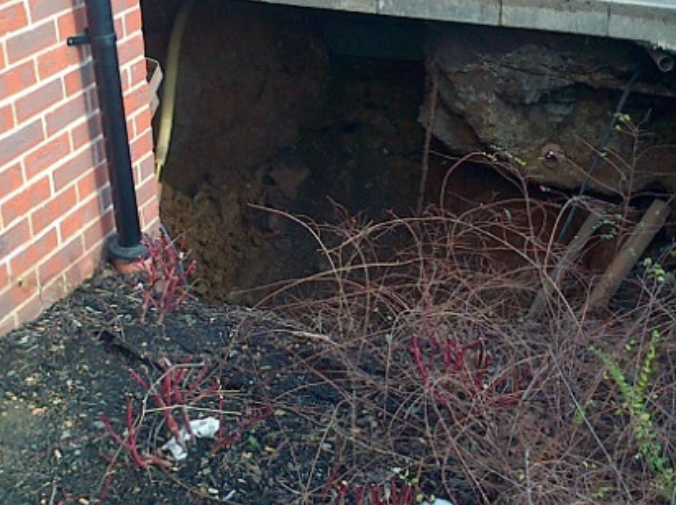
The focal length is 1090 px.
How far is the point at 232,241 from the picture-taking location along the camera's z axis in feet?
31.8

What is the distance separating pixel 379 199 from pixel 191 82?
2.03 meters

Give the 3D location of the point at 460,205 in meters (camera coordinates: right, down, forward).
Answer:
(1.10, -0.42, 9.75)

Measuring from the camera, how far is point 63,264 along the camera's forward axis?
4.34 metres

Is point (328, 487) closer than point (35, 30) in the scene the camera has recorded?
Yes

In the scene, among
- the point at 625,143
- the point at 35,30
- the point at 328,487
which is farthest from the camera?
the point at 625,143

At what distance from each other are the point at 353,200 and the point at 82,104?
19.9ft

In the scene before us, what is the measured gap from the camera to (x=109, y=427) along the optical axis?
3.63m

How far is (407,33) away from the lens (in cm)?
1036

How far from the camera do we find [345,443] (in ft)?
11.6

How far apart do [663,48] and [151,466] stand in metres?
5.34

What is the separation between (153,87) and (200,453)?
4.30 metres

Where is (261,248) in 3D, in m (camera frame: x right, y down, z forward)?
(-0.68, -0.04, 9.76)

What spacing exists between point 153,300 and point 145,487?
3.46 feet

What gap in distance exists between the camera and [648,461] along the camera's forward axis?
3305 millimetres

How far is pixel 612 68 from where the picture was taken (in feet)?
26.4

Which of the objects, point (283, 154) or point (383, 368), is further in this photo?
point (283, 154)

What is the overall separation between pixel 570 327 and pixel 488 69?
477 cm

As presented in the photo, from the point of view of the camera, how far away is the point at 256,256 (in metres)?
9.68

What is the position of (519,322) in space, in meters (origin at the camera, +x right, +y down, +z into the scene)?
(0.73, 0.28, 4.34)

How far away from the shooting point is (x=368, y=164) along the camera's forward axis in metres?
10.5

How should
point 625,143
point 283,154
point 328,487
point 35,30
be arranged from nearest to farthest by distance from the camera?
point 328,487
point 35,30
point 625,143
point 283,154
